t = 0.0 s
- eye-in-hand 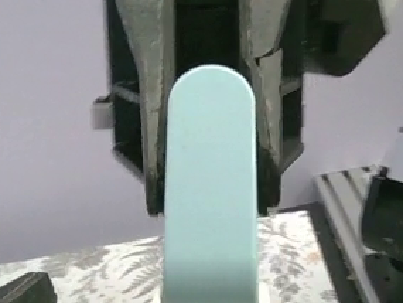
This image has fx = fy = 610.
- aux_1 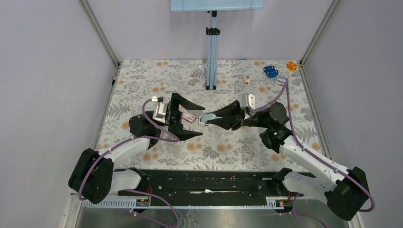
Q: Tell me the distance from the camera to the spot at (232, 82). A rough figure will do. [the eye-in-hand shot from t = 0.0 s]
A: 153 millimeters
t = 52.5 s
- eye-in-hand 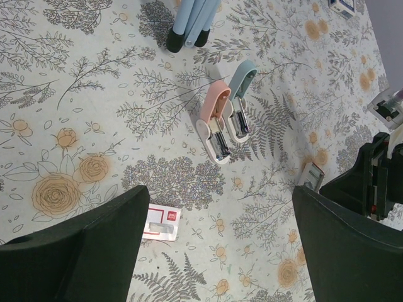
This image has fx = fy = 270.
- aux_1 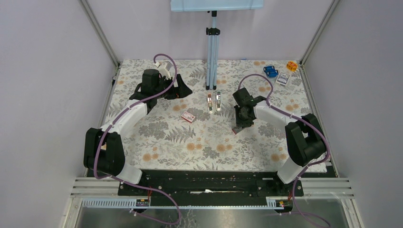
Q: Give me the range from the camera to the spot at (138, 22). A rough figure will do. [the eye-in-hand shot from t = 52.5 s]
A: 332 millimeters
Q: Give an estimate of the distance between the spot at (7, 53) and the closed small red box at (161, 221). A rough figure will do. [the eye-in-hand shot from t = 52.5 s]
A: 218 millimeters
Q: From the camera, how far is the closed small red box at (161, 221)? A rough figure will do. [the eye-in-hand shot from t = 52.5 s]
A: 297 millimeters
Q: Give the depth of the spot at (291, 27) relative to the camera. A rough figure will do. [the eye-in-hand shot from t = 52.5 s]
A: 468 millimeters
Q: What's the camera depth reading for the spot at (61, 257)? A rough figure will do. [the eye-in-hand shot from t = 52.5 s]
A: 72 millimeters
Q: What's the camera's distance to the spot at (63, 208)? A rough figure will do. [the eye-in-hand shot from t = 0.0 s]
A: 856 millimeters
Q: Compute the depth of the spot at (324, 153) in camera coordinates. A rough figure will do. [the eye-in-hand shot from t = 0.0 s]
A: 849 millimeters
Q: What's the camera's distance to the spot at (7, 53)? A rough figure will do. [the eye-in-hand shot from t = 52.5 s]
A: 266 millimeters
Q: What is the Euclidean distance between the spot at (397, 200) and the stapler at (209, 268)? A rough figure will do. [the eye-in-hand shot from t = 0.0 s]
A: 400 millimeters
